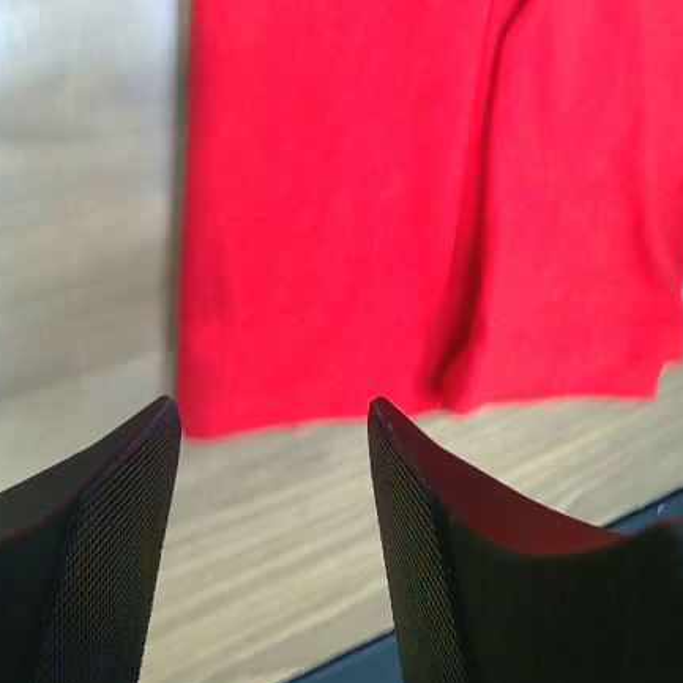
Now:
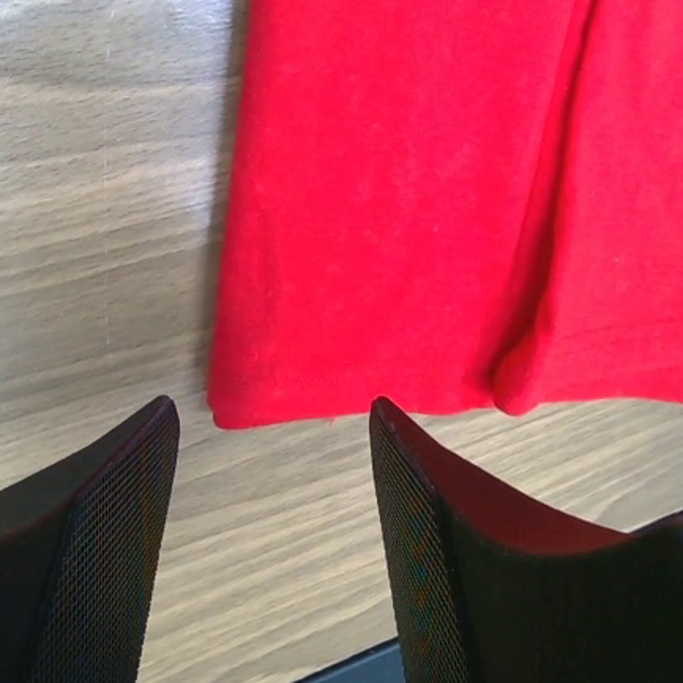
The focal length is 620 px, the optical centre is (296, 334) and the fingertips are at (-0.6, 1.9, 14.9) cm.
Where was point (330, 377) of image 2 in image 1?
[288, 389]
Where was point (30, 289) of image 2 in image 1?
[11, 319]
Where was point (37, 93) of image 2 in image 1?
[8, 150]
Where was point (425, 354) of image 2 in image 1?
[374, 364]
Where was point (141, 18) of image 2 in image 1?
[96, 88]
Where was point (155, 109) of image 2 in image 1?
[113, 160]
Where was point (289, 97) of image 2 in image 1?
[230, 145]
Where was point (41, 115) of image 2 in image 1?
[13, 168]
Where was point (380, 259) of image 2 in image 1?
[326, 280]
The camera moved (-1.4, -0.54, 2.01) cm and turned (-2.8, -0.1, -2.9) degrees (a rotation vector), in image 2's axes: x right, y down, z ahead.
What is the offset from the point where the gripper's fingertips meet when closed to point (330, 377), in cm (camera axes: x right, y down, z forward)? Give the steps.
Match in image 1: (288, 389)
Lens distortion: small
Without the rotation = (288, 389) rotated by (2.8, 0.1, 2.9) degrees = (287, 358)
Parallax in x = 287 - 330 = -43 px
Pixels from centre = 287 - 296 = -9 px
Depth = (focal length × move right - pixels from centre × move ahead) / parallax = (620 × (-1.4) - (-9) × 2.01) / (-43) = (-868 - (-18.09)) / (-43) = -849.91 / (-43) = 19.8 cm
Right of the camera = (x - centre x) × depth / focal length = (330 - 296) × 19.8 / 620 = 1.1 cm
Down from the camera = (y - centre y) × depth / focal length = (377 - 334) × 19.8 / 620 = 1.4 cm
From the fingertips = (right, down, depth) - fingertips = (1.1, 1.4, 19.8) - (-0.6, 1.9, 14.9) = (1.7, -0.5, 4.9) cm
Between the fingers? no
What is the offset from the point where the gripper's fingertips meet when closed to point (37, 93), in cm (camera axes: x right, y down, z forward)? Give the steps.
Match in image 1: (8, 150)
Lens distortion: small
Without the rotation = (8, 150) rotated by (2.8, 0.1, 2.9) degrees = (15, 102)
Parallax in x = 15 - 37 = -22 px
Pixels from centre = 15 - 296 = -281 px
Depth = (focal length × move right - pixels from centre × move ahead) / parallax = (620 × (-1.4) - (-281) × 2.01) / (-22) = (-868 - (-564.81)) / (-22) = -303.19 / (-22) = 13.8 cm
Right of the camera = (x - centre x) × depth / focal length = (37 - 296) × 13.8 / 620 = -5.8 cm
Down from the camera = (y - centre y) × depth / focal length = (93 - 334) × 13.8 / 620 = -5.4 cm
From the fingertips = (right, down, depth) - fingertips = (-5.8, -5.4, 13.8) - (-0.6, 1.9, 14.9) = (-5.2, -7.3, -1.1) cm
Between the fingers? no
